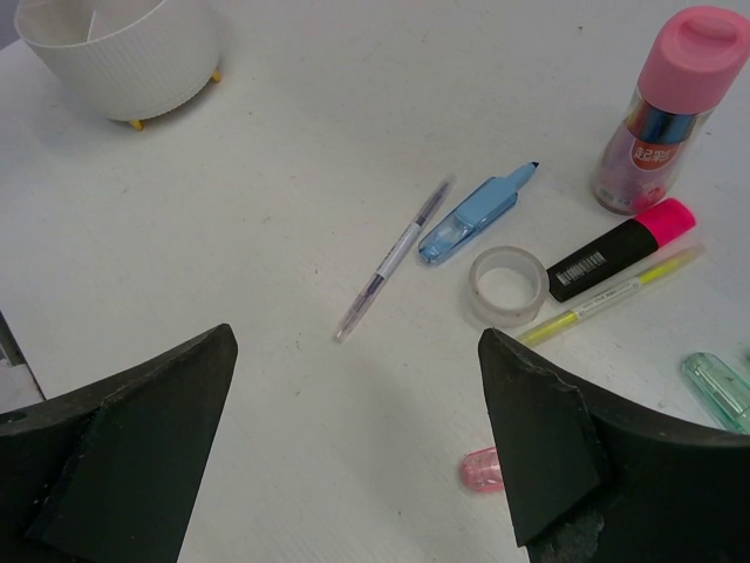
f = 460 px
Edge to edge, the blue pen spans 1.0 inches.
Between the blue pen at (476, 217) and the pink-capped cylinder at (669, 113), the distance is 5.0 inches.
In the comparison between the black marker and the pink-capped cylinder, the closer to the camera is the pink-capped cylinder.
